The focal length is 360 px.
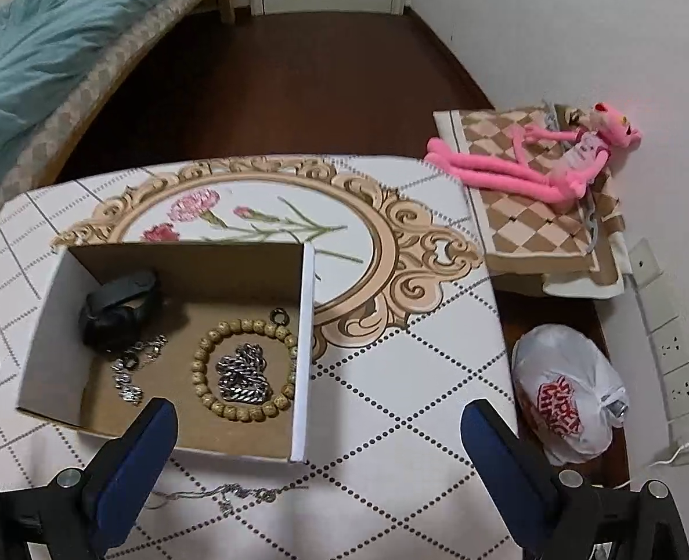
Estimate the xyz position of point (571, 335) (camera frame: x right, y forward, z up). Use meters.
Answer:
(0.463, 0.616, -0.103)

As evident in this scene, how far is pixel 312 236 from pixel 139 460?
0.770ft

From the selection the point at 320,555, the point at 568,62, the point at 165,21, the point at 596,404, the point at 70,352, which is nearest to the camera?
the point at 320,555

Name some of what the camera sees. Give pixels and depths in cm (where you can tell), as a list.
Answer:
- white plastic bag [564, 394]: 49.2 cm
- heavy silver chain [244, 374]
- thin silver chain [226, 490]
- black band [118, 307]
- open cardboard box [49, 336]: 17.2 cm
- wooden bead bracelet [204, 347]

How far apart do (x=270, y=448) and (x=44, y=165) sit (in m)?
0.565

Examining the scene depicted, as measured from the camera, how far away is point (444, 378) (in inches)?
9.26

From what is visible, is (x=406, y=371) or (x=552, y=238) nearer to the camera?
(x=406, y=371)

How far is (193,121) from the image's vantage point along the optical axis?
1089 millimetres

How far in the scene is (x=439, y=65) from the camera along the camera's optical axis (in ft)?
4.600

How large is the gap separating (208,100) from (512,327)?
49.35 inches

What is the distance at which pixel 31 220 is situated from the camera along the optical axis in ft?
0.953

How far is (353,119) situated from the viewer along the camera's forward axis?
3.646 feet

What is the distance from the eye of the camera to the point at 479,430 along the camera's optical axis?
94 mm

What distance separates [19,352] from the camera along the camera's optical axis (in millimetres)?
215

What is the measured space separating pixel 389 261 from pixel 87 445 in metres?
0.273

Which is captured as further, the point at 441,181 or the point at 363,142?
the point at 363,142

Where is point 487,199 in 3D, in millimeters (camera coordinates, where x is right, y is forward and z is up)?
(280, 651, 160)

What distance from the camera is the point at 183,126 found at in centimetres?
107.3
